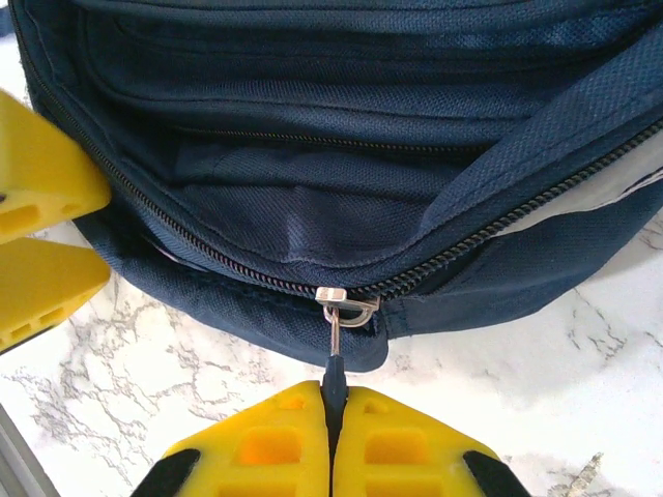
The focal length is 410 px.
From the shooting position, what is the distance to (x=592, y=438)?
138 mm

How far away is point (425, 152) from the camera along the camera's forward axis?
4.37 inches

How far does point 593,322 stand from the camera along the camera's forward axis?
0.14m

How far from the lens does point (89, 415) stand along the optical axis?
0.689ft

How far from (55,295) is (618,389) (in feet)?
0.72

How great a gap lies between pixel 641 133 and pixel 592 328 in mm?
88

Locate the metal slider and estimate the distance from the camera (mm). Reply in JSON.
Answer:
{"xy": [347, 300], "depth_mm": 92}

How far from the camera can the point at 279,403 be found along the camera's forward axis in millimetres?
80

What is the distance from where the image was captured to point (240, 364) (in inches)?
7.37

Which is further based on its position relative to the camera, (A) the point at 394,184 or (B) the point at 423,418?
(A) the point at 394,184

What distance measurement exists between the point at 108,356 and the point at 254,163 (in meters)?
0.16

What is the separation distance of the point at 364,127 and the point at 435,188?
26mm

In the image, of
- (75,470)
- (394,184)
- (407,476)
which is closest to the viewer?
(407,476)

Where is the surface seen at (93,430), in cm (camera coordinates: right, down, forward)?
(-12.2, 9.2, 20.7)

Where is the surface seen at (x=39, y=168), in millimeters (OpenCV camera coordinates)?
(-77, -22, 106)

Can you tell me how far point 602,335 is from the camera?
0.14 meters

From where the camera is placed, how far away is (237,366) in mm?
188

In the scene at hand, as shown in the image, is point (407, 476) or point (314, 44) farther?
point (314, 44)
